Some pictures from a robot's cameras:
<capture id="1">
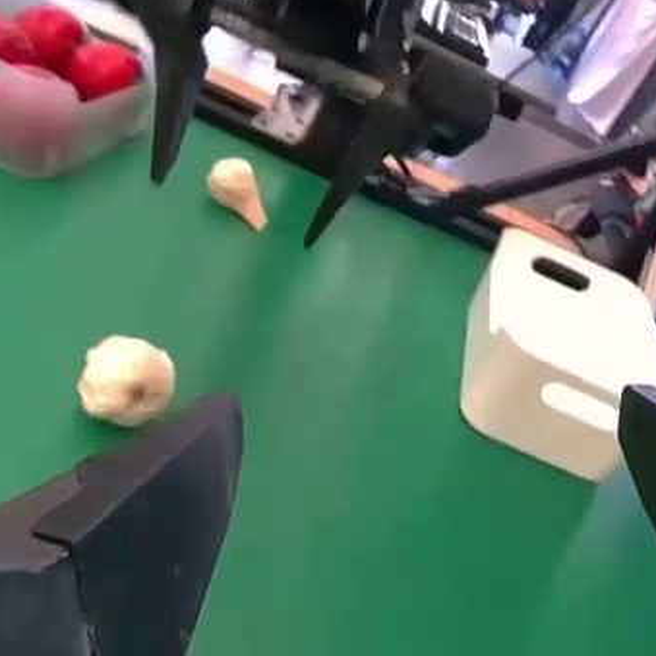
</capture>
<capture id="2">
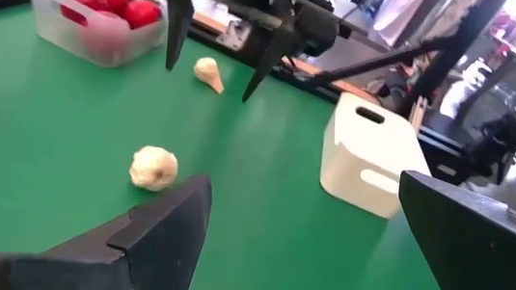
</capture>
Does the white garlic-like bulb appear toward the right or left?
Left
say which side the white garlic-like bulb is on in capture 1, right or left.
Left
